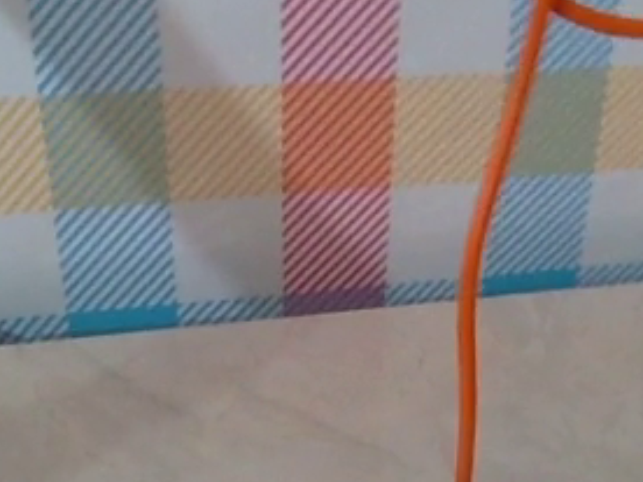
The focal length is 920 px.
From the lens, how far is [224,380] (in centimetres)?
60.3

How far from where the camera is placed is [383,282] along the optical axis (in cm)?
76.4

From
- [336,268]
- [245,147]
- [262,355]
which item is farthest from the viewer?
[336,268]

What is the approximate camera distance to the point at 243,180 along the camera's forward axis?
70.2 centimetres

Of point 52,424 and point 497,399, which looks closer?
point 52,424

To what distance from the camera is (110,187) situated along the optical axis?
68.0 centimetres

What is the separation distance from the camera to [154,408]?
0.571 meters

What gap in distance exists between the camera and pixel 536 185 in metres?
0.762

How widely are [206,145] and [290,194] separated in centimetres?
7.7

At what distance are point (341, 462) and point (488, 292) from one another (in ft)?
1.021

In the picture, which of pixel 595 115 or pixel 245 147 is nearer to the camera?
pixel 245 147

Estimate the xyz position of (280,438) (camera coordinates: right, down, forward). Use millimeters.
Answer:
(-25, 119, 541)

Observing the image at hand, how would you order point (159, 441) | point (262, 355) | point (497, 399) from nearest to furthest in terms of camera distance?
point (159, 441)
point (497, 399)
point (262, 355)

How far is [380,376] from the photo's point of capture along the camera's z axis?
2.007 ft

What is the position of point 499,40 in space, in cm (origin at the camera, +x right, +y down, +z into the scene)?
(13.3, -14.9, 70.5)

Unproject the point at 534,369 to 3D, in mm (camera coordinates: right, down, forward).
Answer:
(144, 87, 621)

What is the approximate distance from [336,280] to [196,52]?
0.217 m

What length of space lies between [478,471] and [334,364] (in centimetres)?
14.3

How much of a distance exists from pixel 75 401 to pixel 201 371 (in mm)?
86

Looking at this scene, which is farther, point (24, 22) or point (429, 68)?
point (429, 68)

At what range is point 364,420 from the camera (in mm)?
561

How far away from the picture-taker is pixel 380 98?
70.2 cm

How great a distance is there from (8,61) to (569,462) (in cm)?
44.9
